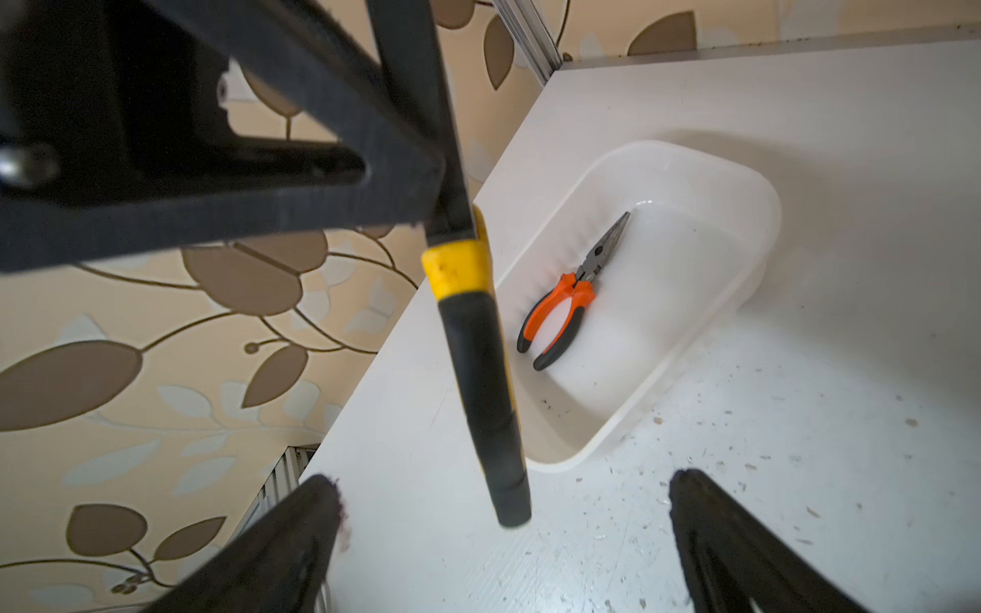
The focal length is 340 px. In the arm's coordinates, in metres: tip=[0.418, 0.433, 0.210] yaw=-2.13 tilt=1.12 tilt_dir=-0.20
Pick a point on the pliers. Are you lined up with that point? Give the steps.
Pliers: pixel (574, 286)
Where the gripper would land, going straight down: (530, 498)
Gap right in the image ≈ -0.043 m (as if seen from straight overhead; perspective puts the point's pixel right of the landing spot)
Gap up in the image ≈ 0.178 m
Image right, in the arm's axes = (cos(yaw), sin(yaw)) = (cos(-2.13), sin(-2.13)) = (-0.531, -0.848)
Image up, in the arm's axes = (-sin(yaw), cos(yaw)) = (0.848, -0.531)
Move = gap right × image right + gap up × image up = -0.043 × (-0.531, -0.848) + 0.178 × (0.848, -0.531) = (0.174, -0.058) m
Goal = tip + move = (0.418, 0.433) + (0.174, -0.058) = (0.592, 0.375) m
Length of the move = √(0.174² + (-0.058)²) = 0.183 m
Lined up (within 0.02 m)? 0.183 ≥ 0.02, so no
